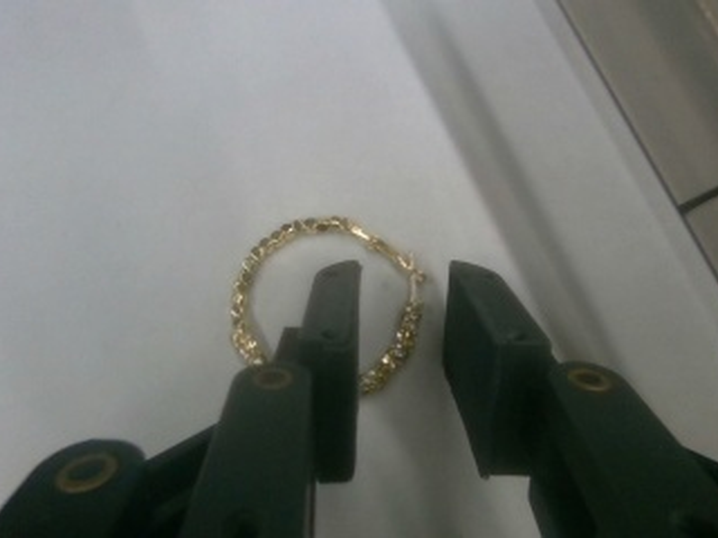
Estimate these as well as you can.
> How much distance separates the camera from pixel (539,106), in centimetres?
It's 12.6 centimetres away.
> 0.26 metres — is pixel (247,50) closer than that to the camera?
yes
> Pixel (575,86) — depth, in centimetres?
12.8 centimetres from the camera.
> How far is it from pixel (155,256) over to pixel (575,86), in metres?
Roughly 0.115 metres.
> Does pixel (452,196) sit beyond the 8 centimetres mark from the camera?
yes
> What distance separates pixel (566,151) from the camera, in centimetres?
Approximately 12.4 centimetres.
